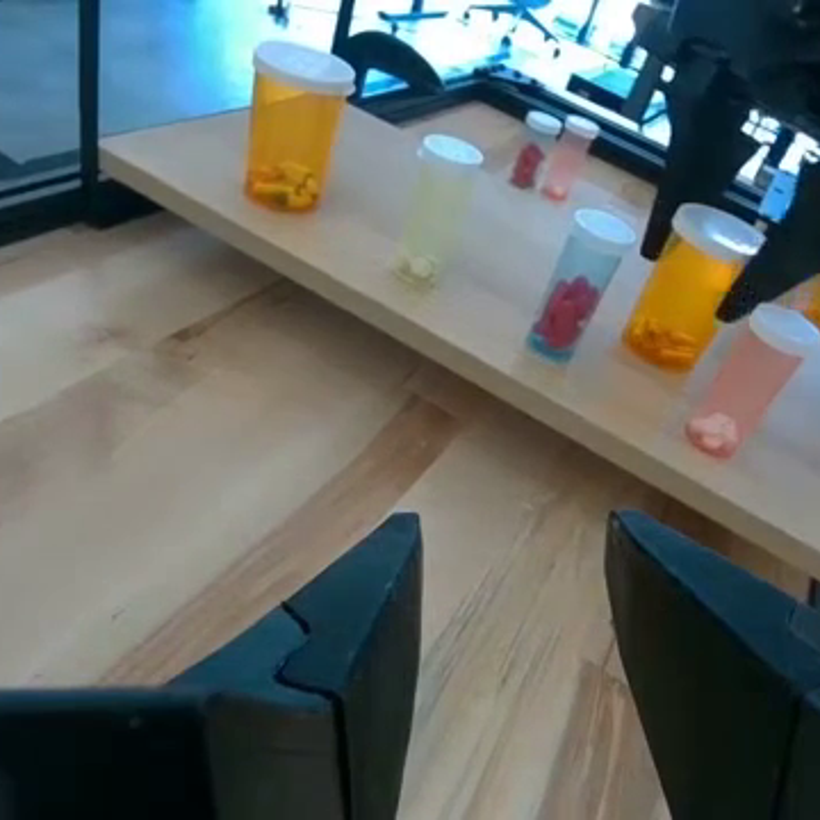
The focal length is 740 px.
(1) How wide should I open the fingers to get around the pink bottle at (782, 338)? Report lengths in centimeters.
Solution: To fit around the pink bottle at (782, 338), the fingers should spread 2.2 cm.
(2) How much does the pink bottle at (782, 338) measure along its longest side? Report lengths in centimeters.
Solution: The actual length of the pink bottle at (782, 338) is close to 6.4 cm.
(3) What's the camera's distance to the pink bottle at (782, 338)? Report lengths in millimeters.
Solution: From the lens, the pink bottle at (782, 338) is about 269 mm away.
